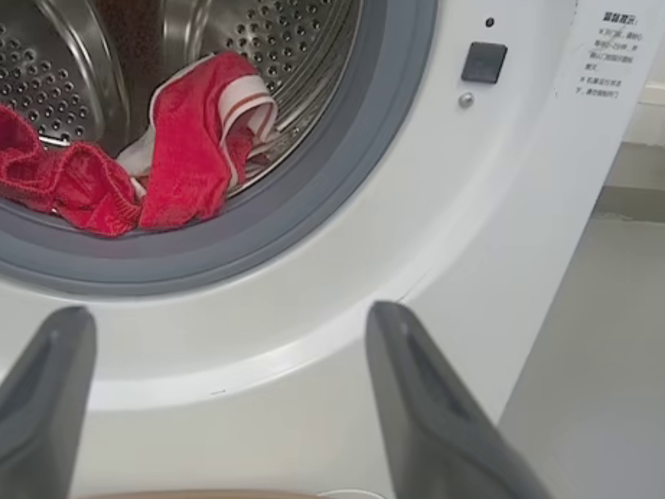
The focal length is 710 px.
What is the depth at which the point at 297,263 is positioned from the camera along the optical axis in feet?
1.493

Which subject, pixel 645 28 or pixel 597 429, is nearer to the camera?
pixel 645 28

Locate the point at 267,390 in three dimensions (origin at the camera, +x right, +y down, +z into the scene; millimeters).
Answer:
(-45, 96, 481)

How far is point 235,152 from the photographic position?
46.9 cm

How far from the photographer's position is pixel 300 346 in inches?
18.92

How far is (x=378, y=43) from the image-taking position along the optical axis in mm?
389

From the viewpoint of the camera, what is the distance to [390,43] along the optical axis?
38.5cm

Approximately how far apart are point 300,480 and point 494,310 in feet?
0.645

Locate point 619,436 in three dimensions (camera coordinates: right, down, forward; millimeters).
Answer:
(337, 222, 897)

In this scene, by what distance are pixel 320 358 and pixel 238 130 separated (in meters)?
0.164

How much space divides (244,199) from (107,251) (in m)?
0.095

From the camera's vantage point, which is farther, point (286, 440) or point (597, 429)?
point (597, 429)

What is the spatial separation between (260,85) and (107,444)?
270 millimetres

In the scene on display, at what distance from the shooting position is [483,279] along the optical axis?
0.472 meters

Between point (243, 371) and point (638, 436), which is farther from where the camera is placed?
point (638, 436)

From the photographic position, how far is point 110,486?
0.499m

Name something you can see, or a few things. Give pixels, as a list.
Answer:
- clothes (107, 172)

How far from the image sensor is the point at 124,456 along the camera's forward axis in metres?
0.486
